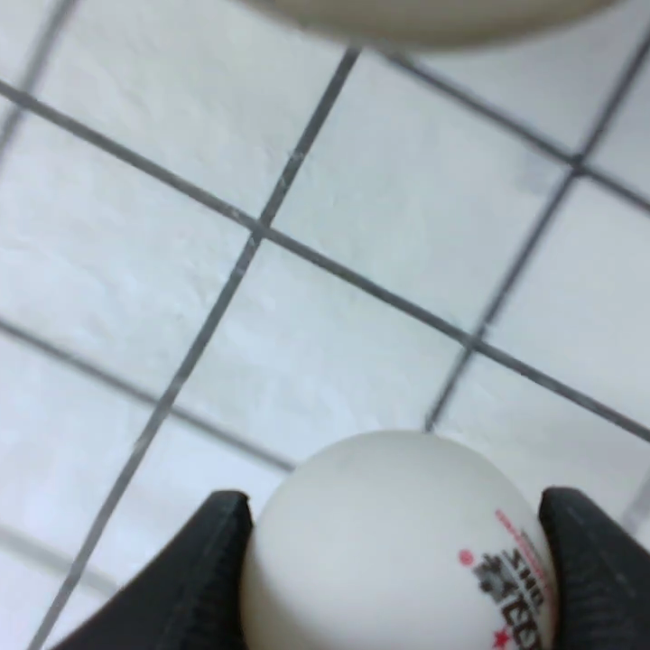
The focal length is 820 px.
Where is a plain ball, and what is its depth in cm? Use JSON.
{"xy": [397, 561], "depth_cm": 9.2}
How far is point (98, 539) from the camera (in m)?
0.15
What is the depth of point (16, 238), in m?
0.14
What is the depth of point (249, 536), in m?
0.11
